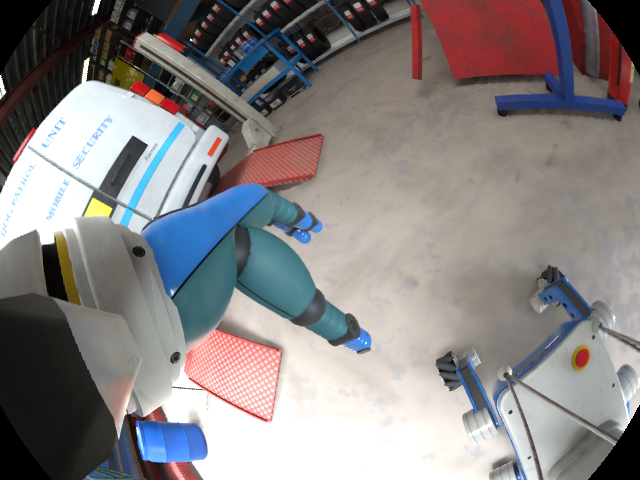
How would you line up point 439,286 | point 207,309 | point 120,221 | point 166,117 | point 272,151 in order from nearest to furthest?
point 207,309
point 439,286
point 120,221
point 166,117
point 272,151

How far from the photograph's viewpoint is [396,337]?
2.282 feet

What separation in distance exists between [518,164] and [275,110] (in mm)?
3216

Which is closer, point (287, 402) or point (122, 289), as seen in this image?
point (122, 289)

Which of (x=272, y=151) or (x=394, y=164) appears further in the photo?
(x=272, y=151)

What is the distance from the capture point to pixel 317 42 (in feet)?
7.668

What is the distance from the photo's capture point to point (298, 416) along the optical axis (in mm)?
771

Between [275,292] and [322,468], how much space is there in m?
1.093

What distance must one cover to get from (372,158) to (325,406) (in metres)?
1.259

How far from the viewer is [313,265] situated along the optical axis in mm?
1099

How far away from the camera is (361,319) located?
815mm

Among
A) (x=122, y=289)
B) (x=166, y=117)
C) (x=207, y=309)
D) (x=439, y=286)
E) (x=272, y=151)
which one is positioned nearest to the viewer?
(x=122, y=289)

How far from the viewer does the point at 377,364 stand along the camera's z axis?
69.2 centimetres

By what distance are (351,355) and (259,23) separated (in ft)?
13.408

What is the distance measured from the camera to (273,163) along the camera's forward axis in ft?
5.285

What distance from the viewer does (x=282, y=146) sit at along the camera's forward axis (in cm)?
167.3

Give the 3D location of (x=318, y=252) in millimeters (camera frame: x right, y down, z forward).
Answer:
(-8, 64, 1113)

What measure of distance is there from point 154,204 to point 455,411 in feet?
5.968

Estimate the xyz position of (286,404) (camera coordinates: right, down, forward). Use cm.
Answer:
(-16.4, 80.4, 83.8)

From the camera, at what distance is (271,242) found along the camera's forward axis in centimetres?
8.8

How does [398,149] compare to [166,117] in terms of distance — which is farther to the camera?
[166,117]

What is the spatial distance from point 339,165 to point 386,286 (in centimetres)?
82.1

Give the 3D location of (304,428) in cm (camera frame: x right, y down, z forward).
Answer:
(-7.1, 85.9, 72.3)
